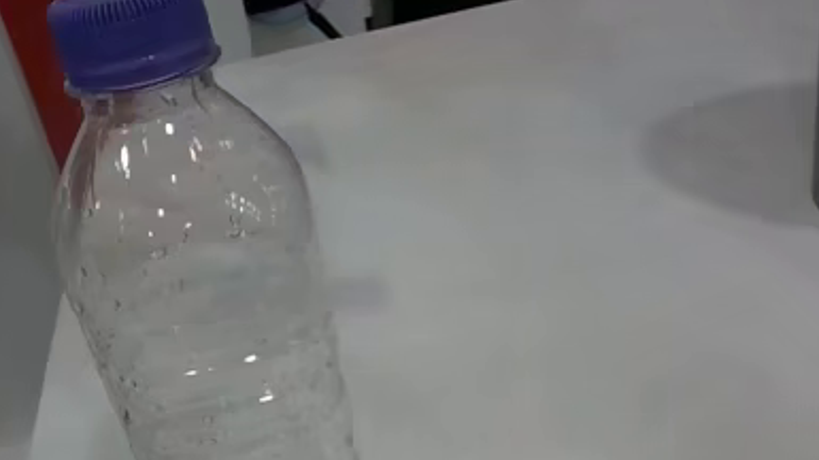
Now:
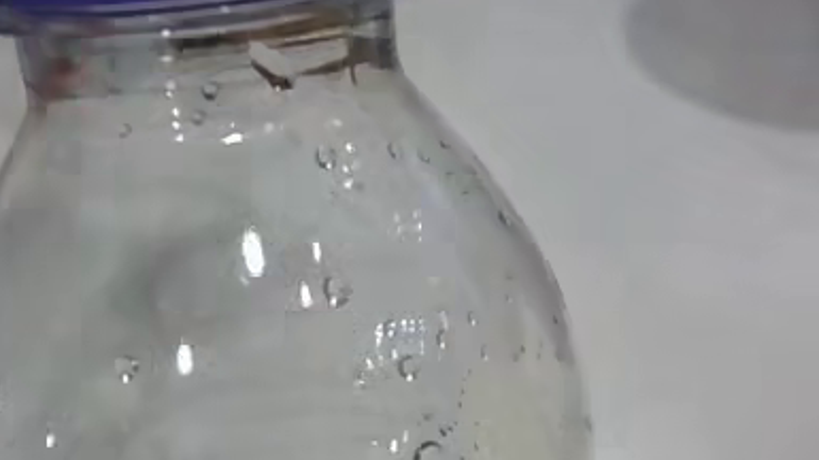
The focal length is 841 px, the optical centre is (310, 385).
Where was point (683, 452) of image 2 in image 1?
[649, 433]
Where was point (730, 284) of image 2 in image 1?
[705, 324]
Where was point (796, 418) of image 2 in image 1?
[744, 414]
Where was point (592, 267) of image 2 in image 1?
[594, 309]
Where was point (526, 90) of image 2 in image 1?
[558, 187]
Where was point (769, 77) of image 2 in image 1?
[760, 185]
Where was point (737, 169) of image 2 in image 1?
[723, 247]
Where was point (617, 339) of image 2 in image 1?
[608, 358]
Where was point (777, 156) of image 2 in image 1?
[758, 240]
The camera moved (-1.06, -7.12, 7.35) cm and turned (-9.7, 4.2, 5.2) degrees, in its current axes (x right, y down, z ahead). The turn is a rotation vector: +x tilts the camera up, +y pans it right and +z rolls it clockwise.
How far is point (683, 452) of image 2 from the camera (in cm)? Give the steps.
In image 1: (649, 433)
Lens distortion: small
Corrected for the turn = (649, 433) rotated by (9.7, -4.2, -5.2) degrees = (578, 263)
Shift in y = 263 - 452 = -189 px
Pixels from centre = 263 - 385 = -122 px
Depth = (focal length * move down - pixels from centre * move ahead) / shift = (841 * (-7.12) - (-122) * 7.35) / (-189) = (-5987.92 - (-896.7)) / (-189) = -5091.22 / (-189) = 26.9 cm
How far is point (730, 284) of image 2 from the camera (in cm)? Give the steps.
In image 1: (705, 324)
Lens distortion: small
Corrected for the turn = (705, 324) rotated by (9.7, -4.2, -5.2) degrees = (629, 149)
Shift in y = 149 - 284 = -135 px
Pixels from centre = 149 - 385 = -236 px
Depth = (focal length * move down - pixels from centre * move ahead) / shift = (841 * (-7.12) - (-236) * 7.35) / (-135) = (-5987.92 - (-1734.6)) / (-135) = -4253.32 / (-135) = 31.5 cm
